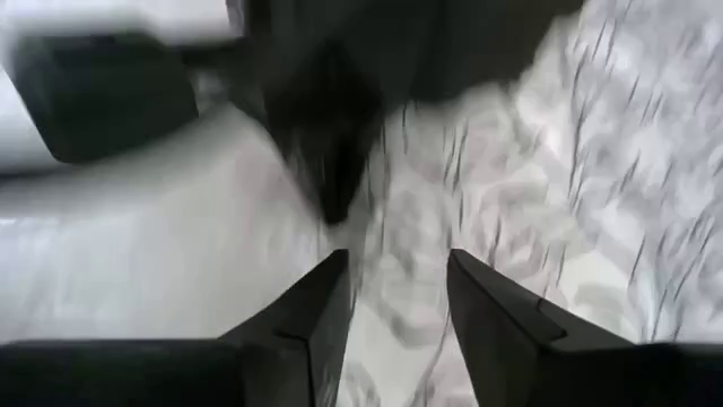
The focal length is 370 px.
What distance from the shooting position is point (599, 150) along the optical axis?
21.9cm

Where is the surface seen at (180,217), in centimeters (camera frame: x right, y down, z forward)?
(-9.5, 0.7, 19.0)

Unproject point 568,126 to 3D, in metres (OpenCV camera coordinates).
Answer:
(0.125, -0.048, 0.221)

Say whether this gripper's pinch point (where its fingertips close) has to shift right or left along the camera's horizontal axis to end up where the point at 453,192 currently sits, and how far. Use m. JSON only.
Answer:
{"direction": "right", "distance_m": 0.040}

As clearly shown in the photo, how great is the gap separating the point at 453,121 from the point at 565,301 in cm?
11.7

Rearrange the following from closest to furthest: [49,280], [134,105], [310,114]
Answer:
[134,105]
[310,114]
[49,280]

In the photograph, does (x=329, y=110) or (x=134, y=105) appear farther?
(x=329, y=110)

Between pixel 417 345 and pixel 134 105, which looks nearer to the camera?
pixel 134 105

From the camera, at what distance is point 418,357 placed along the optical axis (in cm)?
18.2

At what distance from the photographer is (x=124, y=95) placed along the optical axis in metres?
0.081

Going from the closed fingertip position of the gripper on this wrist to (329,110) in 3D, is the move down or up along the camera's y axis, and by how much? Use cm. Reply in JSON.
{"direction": "up", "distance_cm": 5.3}

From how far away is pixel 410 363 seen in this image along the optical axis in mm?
181

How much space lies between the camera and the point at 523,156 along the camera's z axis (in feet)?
0.703

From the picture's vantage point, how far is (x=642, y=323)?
19.5 centimetres

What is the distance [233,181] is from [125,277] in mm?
71

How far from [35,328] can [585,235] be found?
0.286 meters

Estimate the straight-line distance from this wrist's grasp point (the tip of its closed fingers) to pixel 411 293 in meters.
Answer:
0.086

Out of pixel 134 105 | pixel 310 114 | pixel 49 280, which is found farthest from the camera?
pixel 49 280

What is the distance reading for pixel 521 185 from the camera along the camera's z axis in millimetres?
210

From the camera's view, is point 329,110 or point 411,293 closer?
point 329,110

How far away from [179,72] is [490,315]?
86 mm

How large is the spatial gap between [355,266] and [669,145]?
0.679 feet

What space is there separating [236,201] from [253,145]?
0.033 m

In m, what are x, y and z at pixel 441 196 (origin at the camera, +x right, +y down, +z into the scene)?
(0.044, -0.005, 0.204)

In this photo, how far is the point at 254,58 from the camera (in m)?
0.110

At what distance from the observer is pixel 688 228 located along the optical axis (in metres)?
0.211

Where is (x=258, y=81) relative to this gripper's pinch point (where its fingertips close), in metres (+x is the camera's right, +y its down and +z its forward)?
(-0.043, -0.057, 0.004)
